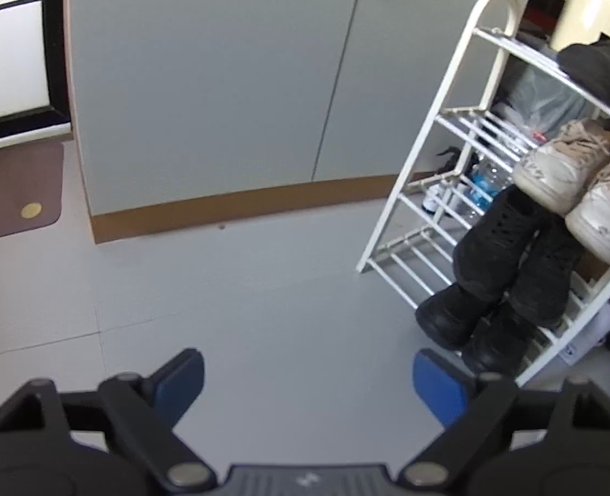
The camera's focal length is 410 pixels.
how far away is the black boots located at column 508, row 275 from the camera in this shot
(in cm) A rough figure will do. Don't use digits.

Fifty-seven centimetres

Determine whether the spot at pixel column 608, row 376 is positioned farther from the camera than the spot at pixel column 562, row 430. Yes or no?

Yes

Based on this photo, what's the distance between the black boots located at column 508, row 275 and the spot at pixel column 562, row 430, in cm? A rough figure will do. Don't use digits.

Fifty-seven centimetres

